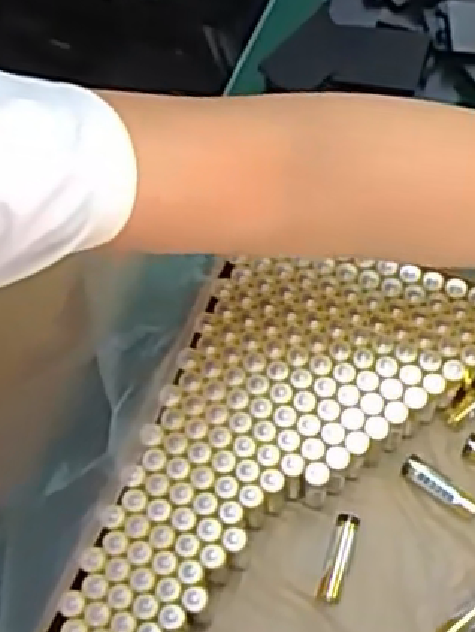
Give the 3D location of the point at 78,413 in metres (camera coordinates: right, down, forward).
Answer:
(-0.092, 0.057, 0.543)

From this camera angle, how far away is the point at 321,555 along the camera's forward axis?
513 millimetres

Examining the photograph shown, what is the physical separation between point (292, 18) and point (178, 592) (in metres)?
0.443

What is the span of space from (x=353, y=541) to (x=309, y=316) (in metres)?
0.131

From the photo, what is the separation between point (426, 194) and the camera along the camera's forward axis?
1.450 feet

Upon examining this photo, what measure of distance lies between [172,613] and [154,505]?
0.058 meters

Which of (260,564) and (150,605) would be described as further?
(260,564)

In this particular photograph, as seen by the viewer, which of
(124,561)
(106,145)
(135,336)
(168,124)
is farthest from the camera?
(135,336)

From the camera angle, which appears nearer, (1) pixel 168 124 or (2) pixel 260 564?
(1) pixel 168 124

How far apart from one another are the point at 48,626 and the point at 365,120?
11.50 inches

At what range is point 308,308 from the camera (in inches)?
21.14

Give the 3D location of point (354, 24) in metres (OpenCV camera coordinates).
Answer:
(0.086, -0.209, 0.695)

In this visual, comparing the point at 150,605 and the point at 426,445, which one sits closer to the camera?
the point at 150,605

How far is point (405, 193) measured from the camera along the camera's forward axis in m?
0.442

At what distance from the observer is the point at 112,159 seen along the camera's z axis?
1.216 feet

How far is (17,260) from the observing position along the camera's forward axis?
379mm

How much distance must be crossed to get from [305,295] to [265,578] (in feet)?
0.541

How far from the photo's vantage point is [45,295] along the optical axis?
62.8 cm

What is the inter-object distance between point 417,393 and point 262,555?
0.127 m

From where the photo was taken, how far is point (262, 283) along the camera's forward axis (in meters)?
0.548

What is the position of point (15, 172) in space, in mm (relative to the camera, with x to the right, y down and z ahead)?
(-80, -51, 351)

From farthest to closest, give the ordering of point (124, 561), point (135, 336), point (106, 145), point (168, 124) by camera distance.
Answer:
point (135, 336)
point (124, 561)
point (168, 124)
point (106, 145)

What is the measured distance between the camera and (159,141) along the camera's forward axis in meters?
0.425
